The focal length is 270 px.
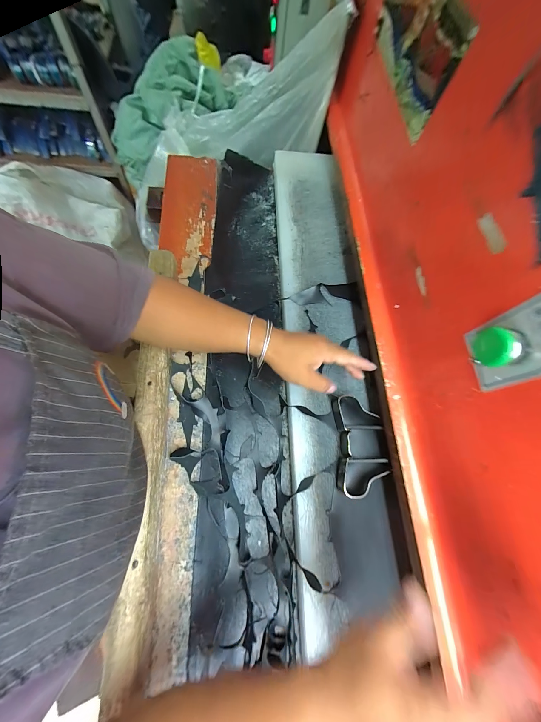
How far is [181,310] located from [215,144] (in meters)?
0.616

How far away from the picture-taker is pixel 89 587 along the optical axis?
0.187 meters

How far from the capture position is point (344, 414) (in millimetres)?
422

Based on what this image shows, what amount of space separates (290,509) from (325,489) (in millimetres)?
67

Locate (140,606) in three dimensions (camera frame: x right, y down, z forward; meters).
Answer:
(-0.153, 0.291, 0.316)

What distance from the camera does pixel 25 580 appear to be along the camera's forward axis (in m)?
0.155

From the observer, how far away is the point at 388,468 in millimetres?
380

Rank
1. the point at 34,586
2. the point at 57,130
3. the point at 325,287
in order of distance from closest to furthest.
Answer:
1. the point at 34,586
2. the point at 325,287
3. the point at 57,130

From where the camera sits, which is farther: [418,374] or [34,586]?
[418,374]

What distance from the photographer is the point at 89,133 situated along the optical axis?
1.119m

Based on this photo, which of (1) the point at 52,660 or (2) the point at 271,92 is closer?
(1) the point at 52,660

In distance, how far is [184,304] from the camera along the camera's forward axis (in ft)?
1.095

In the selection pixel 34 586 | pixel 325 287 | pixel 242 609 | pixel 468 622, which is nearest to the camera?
pixel 34 586

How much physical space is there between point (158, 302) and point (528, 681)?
0.440 meters

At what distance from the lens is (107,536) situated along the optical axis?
209 mm

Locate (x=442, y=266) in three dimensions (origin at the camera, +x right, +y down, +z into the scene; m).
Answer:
(0.205, -0.112, 0.318)

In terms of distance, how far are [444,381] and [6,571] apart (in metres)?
0.396

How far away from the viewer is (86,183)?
119.8cm

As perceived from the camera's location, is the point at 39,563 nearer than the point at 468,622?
Yes

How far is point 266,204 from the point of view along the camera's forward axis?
0.600 m

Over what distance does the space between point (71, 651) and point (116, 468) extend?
4.40 inches

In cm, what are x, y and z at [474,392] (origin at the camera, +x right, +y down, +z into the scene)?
(20.6, 3.2, 27.0)

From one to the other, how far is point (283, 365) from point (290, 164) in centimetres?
51.9
